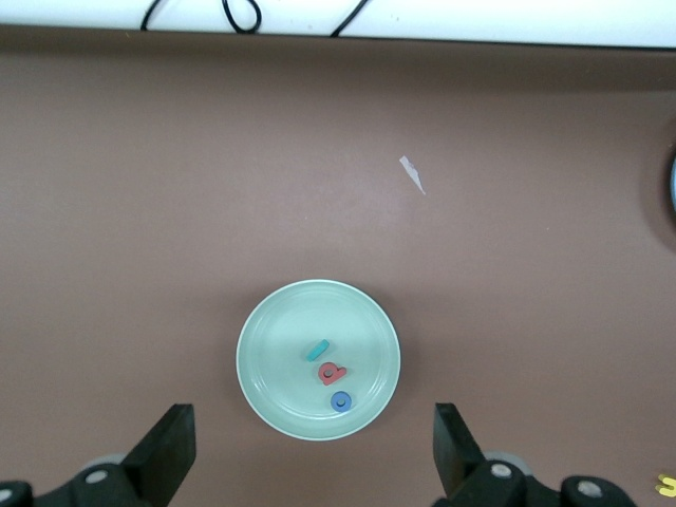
Operator: what depth is the green plate at column 263, row 349 at
1: 20 inches
2: 40 inches
Robot: 1: 20 inches
Operator: what depth is pixel column 33, row 77 at
1: 9 inches
2: 4 inches
3: 20 inches
4: 2 inches
Robot: 3: 20 inches
Operator: Quick one: depth of pixel column 114, row 286?
1: 20 inches
2: 12 inches
Robot: 1: 20 inches
Operator: Work out how far pixel column 79, row 299 is from the camera's viewpoint.
1: 20 inches
2: 8 inches
3: 12 inches
4: 5 inches
Robot: 1: 20 inches
Operator: Determine whether pixel column 542, row 318 is positioned at a distance of less than 10 inches from the camera.
1: No
2: Yes
Robot: 1: No
